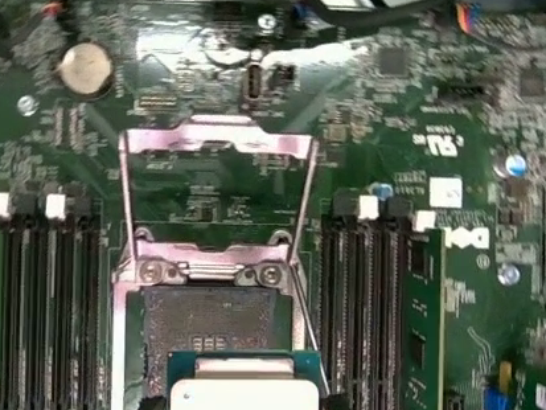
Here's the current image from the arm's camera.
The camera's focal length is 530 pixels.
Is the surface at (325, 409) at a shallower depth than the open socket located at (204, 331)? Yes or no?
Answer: Yes.
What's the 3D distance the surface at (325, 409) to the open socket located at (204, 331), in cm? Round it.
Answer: 7 centimetres.
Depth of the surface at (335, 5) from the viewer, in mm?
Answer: 230 millimetres.
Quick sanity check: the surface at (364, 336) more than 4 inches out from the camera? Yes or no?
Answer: Yes.
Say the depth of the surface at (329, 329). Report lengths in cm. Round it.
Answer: 21 centimetres.
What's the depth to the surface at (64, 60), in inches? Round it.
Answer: 8 inches.
